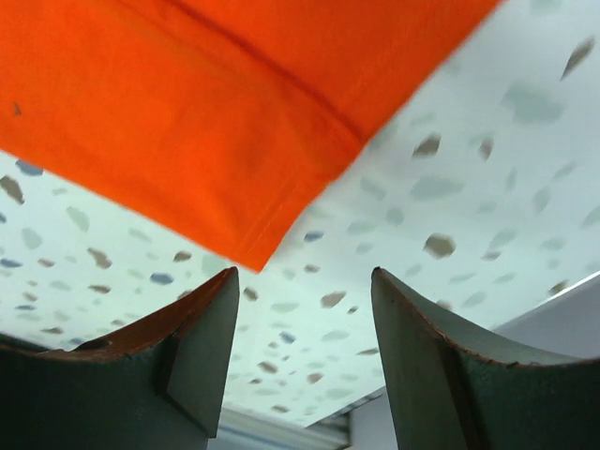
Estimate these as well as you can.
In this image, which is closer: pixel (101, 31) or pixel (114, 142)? pixel (101, 31)
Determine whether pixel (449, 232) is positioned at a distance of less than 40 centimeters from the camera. yes
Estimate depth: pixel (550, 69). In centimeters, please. about 13.8 centimeters
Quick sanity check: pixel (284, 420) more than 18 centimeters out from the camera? yes
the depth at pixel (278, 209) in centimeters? about 19.5 centimeters
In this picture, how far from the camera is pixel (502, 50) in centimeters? about 13.5 centimeters
